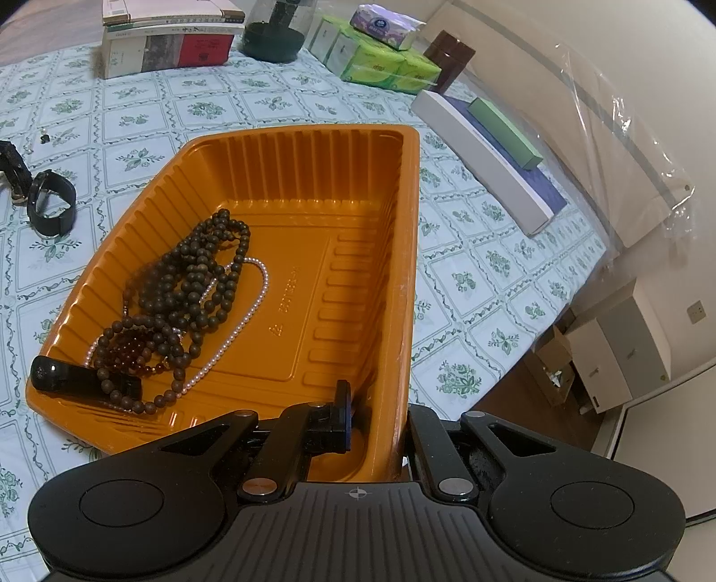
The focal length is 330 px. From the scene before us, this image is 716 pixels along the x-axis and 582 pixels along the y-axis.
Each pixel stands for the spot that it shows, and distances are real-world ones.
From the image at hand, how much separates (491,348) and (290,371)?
0.25 metres

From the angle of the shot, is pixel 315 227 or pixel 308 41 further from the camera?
pixel 308 41

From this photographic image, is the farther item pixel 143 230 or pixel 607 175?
pixel 607 175

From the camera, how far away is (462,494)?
0.05 m

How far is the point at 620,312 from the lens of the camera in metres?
0.97

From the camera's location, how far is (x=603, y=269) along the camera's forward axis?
1.18 m

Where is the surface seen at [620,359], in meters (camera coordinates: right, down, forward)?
(1.032, 0.193, 1.003)

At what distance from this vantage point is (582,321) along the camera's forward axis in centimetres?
115.7

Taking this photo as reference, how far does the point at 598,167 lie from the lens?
1.04 meters

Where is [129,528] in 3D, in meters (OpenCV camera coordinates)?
(-0.036, 0.035, 0.035)

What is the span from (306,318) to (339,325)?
21 mm

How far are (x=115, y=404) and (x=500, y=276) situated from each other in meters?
0.45

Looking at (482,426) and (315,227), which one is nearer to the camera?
(482,426)

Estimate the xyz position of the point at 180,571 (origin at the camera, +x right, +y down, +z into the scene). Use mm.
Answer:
(-25, 37, 31)

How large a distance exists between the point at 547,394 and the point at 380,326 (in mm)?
1280

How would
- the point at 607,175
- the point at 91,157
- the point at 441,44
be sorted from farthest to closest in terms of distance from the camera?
the point at 607,175 > the point at 441,44 > the point at 91,157

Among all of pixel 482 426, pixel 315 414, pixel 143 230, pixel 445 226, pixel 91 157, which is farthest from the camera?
pixel 445 226

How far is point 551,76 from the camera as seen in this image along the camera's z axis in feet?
3.39

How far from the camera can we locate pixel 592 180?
3.527ft

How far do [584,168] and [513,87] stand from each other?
0.50m

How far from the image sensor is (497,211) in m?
0.52

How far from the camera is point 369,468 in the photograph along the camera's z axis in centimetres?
8.9

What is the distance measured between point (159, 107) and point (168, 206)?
0.712 feet
